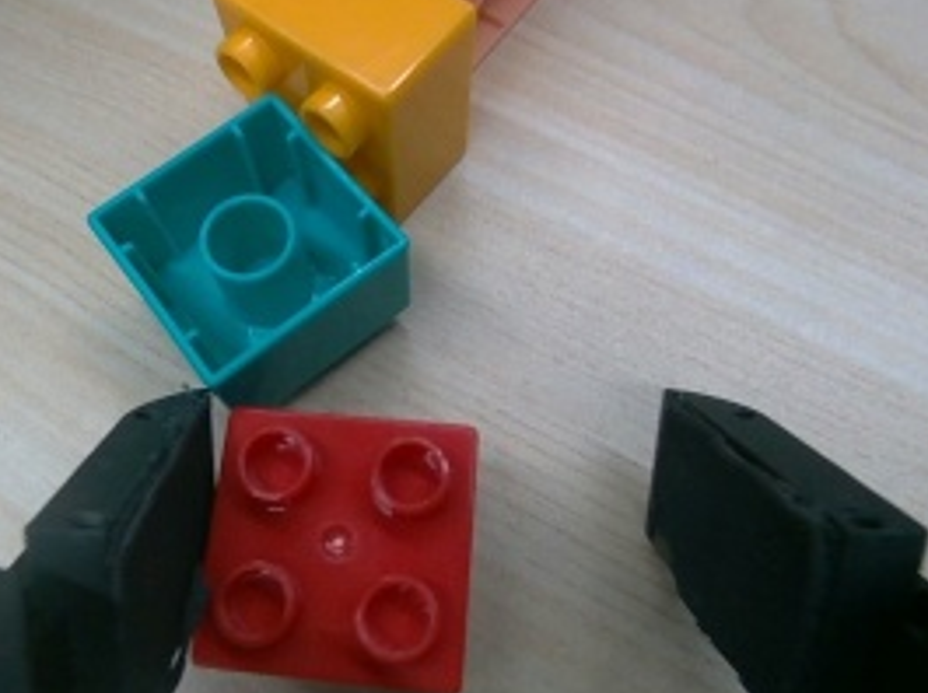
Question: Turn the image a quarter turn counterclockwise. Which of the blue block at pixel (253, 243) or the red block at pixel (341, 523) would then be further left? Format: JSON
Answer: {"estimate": "the blue block"}

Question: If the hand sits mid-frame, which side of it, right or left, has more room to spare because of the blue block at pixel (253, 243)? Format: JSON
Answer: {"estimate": "right"}

